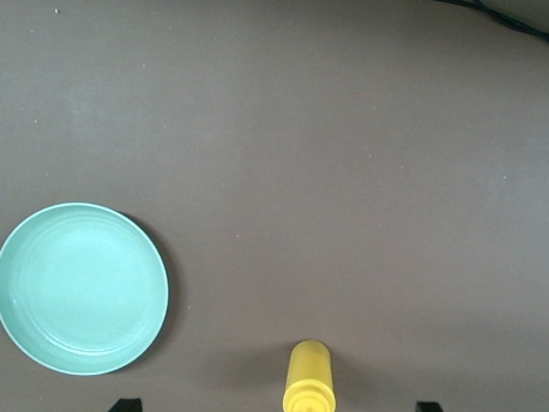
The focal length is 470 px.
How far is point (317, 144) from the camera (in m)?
0.532
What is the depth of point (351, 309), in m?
0.548
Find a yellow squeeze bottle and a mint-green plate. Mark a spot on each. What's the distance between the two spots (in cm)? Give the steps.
Yellow squeeze bottle: pixel (308, 395), depth: about 41.1 cm
Mint-green plate: pixel (79, 277), depth: about 53.9 cm
Difference in the image plane: about 28.5 cm
Depth difference = 53.9 - 41.1 = 12.8 cm
Total distance = sqrt(difference in the image plane^2 + depth difference^2) = sqrt(28.5^2 + 12.8^2) = 31.2 cm
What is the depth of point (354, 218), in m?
0.539
